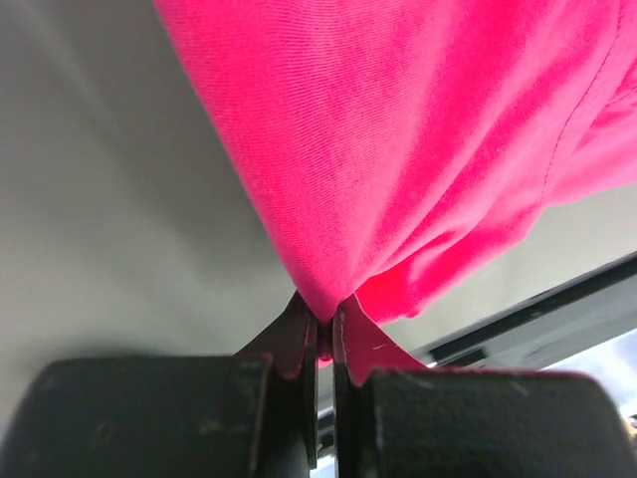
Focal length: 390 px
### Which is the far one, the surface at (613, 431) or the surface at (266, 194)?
the surface at (266, 194)

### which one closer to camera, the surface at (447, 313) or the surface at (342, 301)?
the surface at (342, 301)

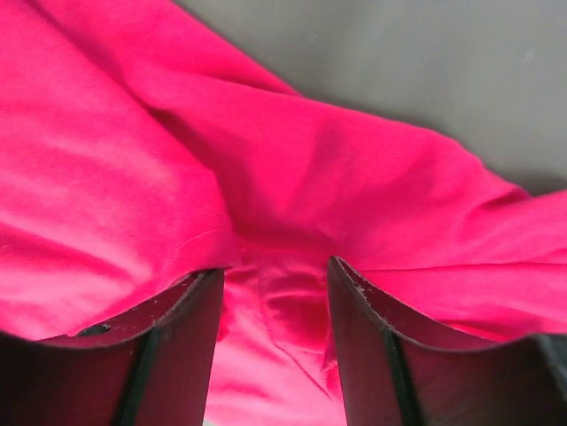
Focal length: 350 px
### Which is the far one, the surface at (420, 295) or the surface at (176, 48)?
the surface at (420, 295)

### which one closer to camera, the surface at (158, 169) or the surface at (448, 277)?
the surface at (158, 169)

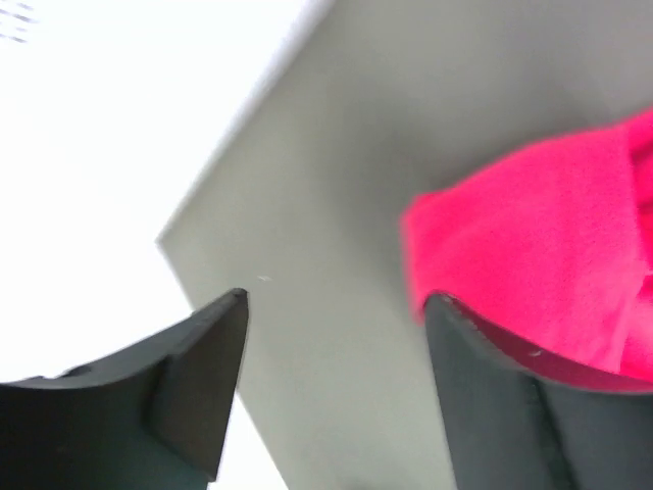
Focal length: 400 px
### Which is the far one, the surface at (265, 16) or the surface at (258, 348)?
the surface at (258, 348)

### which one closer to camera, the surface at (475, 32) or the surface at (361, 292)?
the surface at (475, 32)

